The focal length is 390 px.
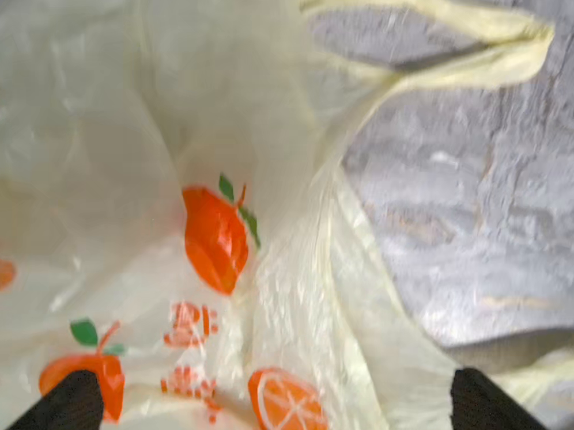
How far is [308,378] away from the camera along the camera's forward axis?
213mm

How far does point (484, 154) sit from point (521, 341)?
103 mm

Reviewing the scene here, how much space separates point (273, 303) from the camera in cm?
21.1

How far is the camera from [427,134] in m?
0.219

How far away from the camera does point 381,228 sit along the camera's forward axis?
0.738 ft

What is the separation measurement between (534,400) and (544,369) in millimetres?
17

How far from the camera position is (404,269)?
0.748 ft

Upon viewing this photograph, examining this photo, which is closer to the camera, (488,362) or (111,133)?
(111,133)

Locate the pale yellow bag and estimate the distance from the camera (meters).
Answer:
(70, 136), 0.193 meters

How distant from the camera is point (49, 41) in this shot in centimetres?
19.1

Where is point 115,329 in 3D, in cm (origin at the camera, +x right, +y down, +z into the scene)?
(-9.2, 5.6, 21.2)

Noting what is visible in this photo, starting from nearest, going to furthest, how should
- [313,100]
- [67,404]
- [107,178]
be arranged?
[67,404]
[107,178]
[313,100]

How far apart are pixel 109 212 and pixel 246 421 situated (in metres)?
0.127

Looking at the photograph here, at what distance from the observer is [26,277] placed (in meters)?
0.200

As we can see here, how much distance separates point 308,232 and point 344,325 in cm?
4.9

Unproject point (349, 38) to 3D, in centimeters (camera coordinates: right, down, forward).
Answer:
(3.6, -9.5, 21.3)

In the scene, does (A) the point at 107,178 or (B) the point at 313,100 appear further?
(B) the point at 313,100

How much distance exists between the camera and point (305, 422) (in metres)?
0.212
